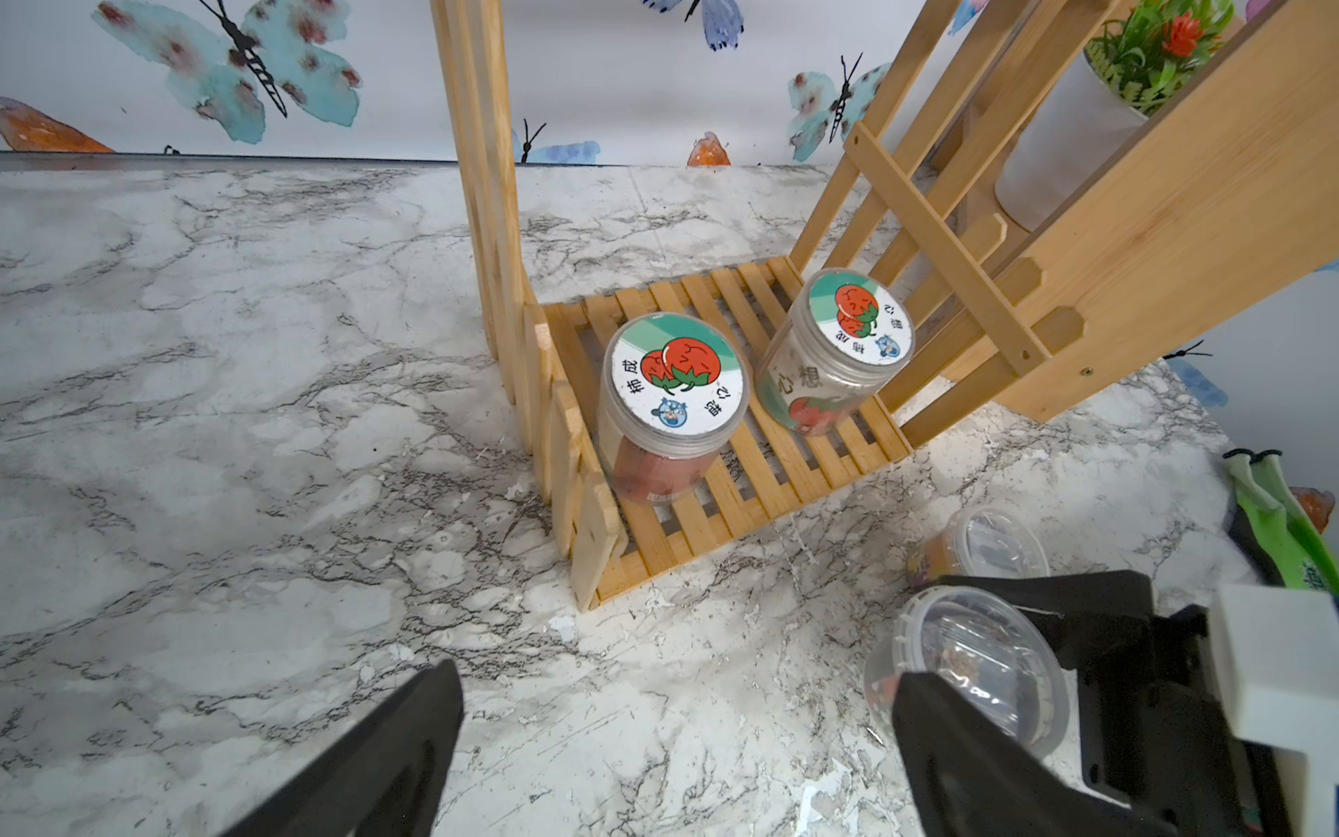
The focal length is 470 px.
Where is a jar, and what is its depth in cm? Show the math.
Position in the image: (671, 376)
Opposite edges: (600, 403), (745, 413)
Size in the image = sqrt((745 - 600)**2 + (413 - 403)**2) = 145 px
Actual size ~ 7.8 cm
Depth = focal length * actual size / size in the image = 470 * 7.8 / 145 = 25.3 cm
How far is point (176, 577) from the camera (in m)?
0.253
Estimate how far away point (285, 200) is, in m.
0.373
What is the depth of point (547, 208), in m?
0.437
